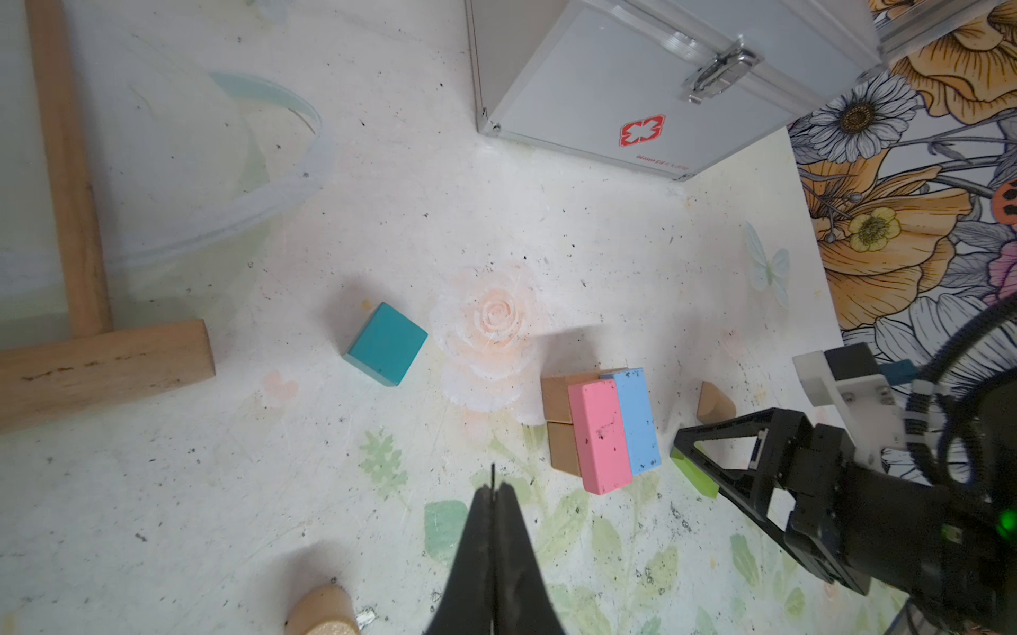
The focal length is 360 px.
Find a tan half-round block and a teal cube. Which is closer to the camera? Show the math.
Tan half-round block: at (323, 614), depth ≈ 15.5 cm
Teal cube: at (383, 351), depth ≈ 18.0 cm
Compare the depths: 15.5 < 18.0
Closer: tan half-round block
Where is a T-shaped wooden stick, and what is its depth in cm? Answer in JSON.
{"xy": [111, 366], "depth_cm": 13.6}
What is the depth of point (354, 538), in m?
0.185
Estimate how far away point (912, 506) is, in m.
0.196
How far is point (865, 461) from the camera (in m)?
0.237
